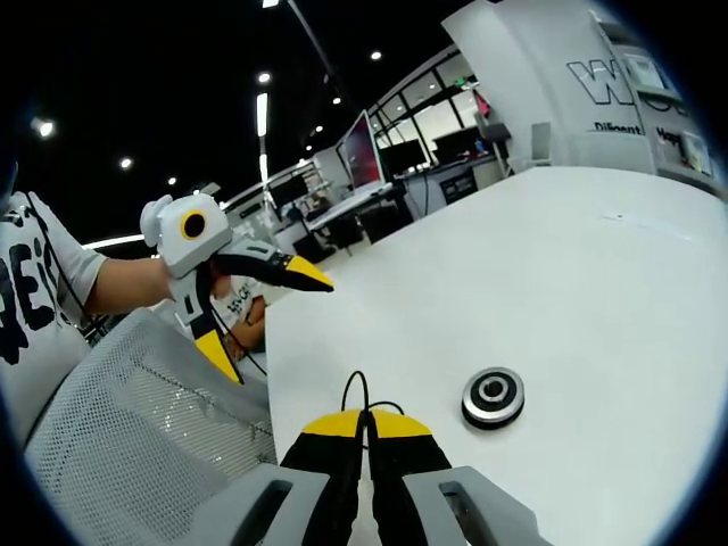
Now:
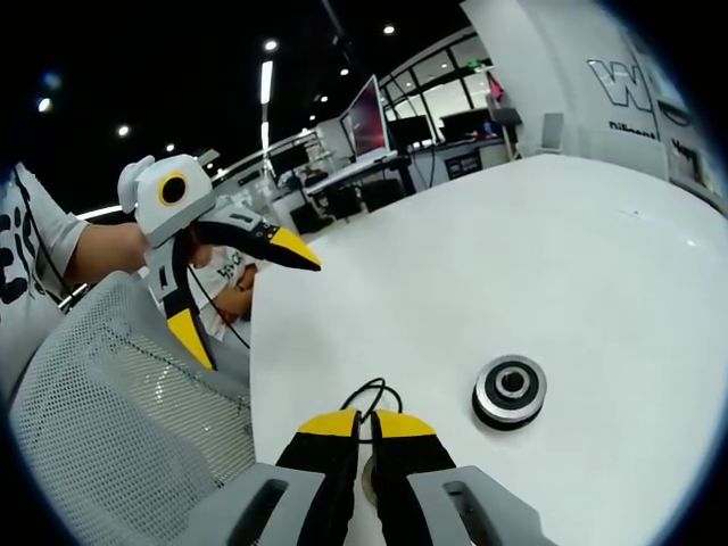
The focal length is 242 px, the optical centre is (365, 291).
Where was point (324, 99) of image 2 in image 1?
[319, 129]
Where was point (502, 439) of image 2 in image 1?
[487, 438]
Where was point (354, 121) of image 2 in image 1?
[349, 154]
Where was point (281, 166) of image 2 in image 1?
[281, 198]
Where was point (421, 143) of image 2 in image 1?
[416, 168]
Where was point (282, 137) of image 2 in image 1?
[281, 168]
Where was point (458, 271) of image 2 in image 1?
[451, 297]
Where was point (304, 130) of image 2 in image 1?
[301, 160]
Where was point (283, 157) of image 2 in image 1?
[283, 189]
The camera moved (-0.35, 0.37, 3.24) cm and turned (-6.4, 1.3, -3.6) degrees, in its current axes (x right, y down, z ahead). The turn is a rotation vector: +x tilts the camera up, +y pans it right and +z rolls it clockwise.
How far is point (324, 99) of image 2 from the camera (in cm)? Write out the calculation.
Same point in image 1: (319, 129)
Lens distortion: too large to triangulate
Depth by eye ≈ 336.1 cm
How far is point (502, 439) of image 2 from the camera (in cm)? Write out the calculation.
Same point in image 1: (487, 438)
Lens distortion: too large to triangulate
Depth by eye ≈ 9.7 cm
